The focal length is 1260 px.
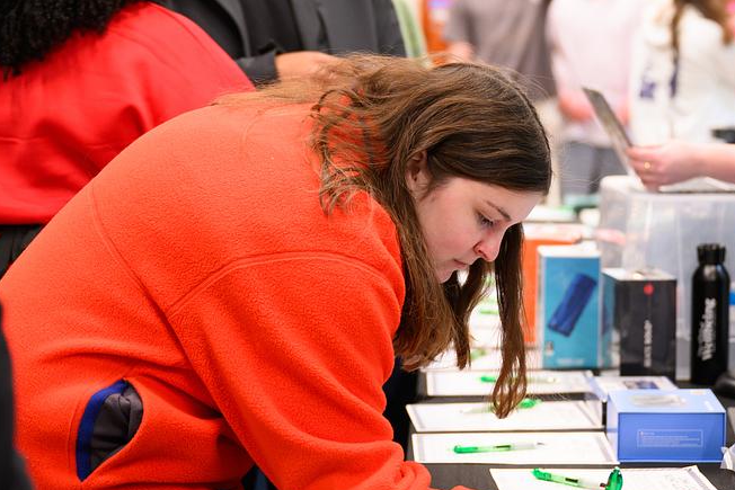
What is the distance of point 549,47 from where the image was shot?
19.0 feet

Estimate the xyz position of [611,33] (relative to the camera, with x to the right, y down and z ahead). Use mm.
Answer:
(1100, -954, 5603)

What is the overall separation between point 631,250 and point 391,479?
117 cm

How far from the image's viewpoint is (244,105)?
4.84 ft

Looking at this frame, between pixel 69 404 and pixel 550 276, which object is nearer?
pixel 69 404

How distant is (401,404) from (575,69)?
366cm

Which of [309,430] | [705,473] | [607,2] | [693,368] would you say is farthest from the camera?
[607,2]

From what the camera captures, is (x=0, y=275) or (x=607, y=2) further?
(x=607, y=2)

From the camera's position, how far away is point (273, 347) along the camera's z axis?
130 cm

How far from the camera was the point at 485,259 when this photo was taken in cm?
159

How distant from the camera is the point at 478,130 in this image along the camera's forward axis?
1.44 metres

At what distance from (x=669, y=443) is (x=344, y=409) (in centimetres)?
67

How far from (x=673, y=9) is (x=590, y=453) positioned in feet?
12.0

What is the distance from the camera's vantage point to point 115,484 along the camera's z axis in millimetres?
1379

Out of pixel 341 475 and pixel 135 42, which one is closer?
pixel 341 475

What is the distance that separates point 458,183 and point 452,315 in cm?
19

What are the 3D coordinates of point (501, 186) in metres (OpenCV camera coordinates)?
(0.16, -0.07, 1.46)

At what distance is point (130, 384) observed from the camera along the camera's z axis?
1376mm

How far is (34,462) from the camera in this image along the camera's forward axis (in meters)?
1.38

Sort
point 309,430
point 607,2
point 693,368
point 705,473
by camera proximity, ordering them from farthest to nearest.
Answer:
point 607,2
point 693,368
point 705,473
point 309,430

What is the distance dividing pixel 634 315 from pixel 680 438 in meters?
0.42

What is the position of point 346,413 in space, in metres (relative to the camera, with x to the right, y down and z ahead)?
(-0.02, 0.18, 1.32)

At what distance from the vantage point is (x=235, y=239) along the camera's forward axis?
1.31m
